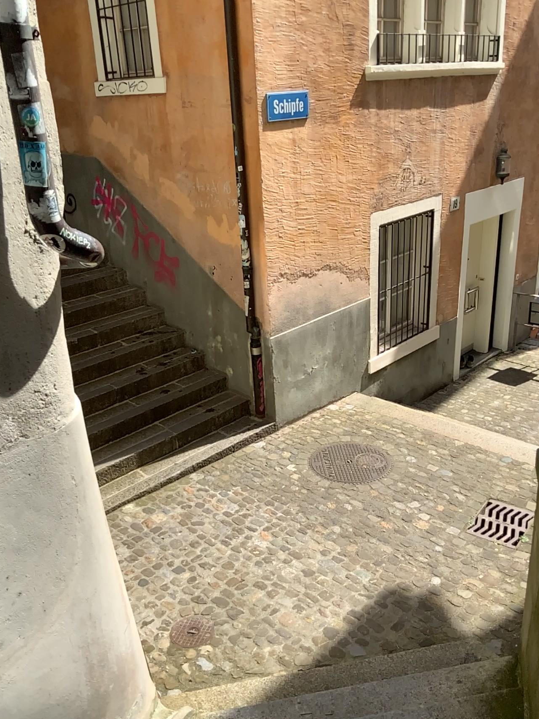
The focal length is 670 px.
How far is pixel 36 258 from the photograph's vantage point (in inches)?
70.7

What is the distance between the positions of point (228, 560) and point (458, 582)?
5.09 feet

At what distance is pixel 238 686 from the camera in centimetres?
340

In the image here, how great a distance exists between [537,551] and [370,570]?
1.90 meters

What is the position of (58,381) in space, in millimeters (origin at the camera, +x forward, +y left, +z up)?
(2019, 634, -65)

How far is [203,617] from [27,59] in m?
3.34

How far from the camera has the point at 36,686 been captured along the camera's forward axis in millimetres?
2075

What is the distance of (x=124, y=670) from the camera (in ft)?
8.46

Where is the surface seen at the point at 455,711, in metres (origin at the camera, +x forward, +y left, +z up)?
(2.81, -0.79, -1.50)

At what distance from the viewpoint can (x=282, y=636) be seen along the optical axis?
384cm

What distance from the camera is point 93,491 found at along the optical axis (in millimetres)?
2231

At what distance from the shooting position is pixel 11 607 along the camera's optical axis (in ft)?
6.39

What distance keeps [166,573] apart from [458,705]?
7.28 ft

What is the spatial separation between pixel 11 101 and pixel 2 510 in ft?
3.54

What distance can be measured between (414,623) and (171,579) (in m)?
1.59

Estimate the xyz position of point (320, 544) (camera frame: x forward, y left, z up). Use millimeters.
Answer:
(4834, -368, -1349)

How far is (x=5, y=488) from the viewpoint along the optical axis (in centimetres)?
187

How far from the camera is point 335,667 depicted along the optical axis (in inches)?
137
